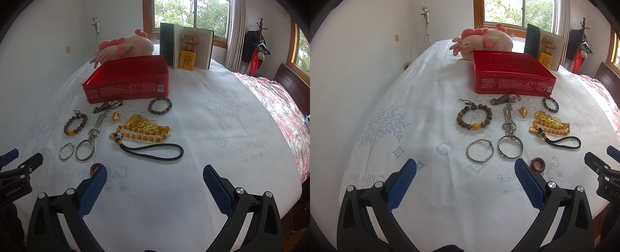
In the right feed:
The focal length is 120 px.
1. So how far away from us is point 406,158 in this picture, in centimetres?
21
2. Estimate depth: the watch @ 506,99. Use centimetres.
28
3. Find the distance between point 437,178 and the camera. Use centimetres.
18
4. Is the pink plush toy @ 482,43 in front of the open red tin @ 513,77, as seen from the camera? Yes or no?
No
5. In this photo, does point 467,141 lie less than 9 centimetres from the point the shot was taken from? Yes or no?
No
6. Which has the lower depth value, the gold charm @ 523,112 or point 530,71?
gold charm @ 523,112
